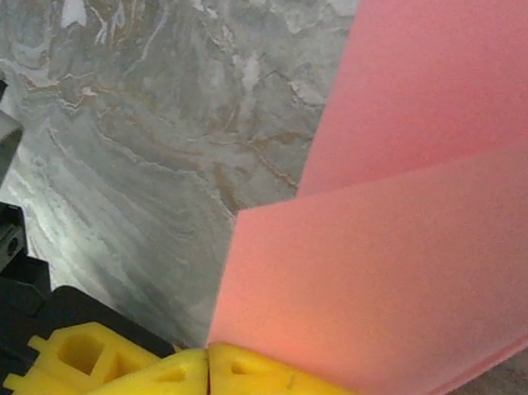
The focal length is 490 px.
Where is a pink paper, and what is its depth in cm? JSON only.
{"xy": [396, 285], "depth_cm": 8.6}
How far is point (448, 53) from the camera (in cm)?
8.8
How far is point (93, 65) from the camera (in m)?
0.186
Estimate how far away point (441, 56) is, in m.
0.089
